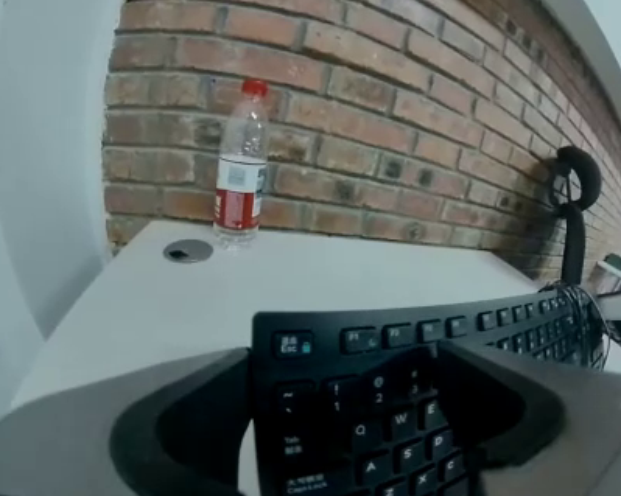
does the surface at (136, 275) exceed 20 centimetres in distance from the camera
yes
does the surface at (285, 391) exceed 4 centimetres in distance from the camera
yes
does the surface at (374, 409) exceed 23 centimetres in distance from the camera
no
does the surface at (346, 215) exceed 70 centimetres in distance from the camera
no
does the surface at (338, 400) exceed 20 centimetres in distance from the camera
no
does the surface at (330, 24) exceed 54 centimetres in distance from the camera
no
